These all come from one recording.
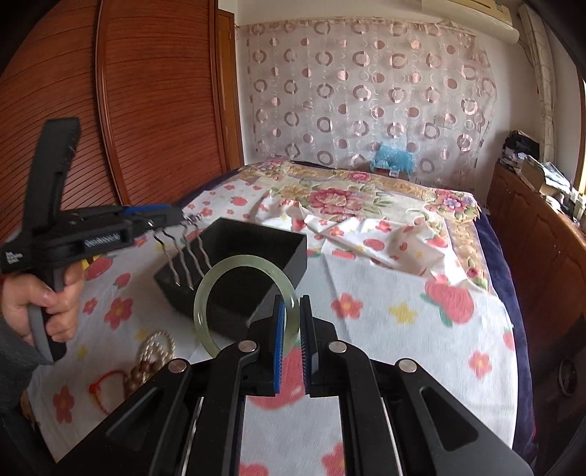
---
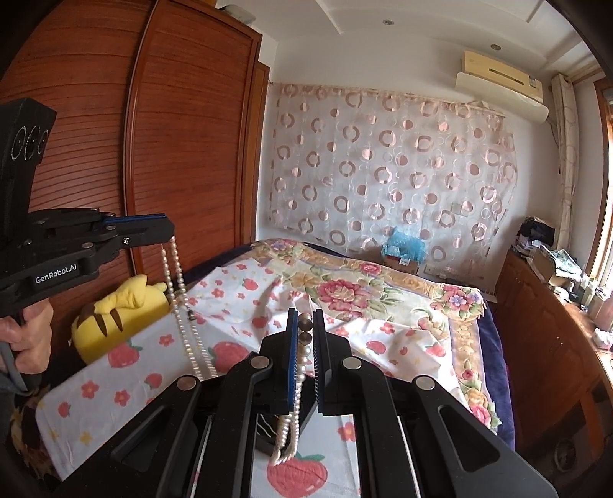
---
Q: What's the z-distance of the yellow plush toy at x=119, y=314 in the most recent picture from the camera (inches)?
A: 21.1
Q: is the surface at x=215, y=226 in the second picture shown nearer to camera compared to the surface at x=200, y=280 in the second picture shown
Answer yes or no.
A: No
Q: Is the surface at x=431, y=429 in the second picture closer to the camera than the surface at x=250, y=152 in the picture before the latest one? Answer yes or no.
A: Yes
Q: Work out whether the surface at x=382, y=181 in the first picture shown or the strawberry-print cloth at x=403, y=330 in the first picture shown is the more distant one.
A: surface at x=382, y=181 in the first picture shown
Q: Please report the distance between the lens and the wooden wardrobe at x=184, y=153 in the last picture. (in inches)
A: 34.8
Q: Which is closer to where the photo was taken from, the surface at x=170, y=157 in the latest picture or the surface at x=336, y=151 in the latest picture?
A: surface at x=170, y=157 in the latest picture
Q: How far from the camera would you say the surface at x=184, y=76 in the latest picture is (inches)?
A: 27.1
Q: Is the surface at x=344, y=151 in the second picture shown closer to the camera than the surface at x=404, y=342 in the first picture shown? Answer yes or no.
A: No
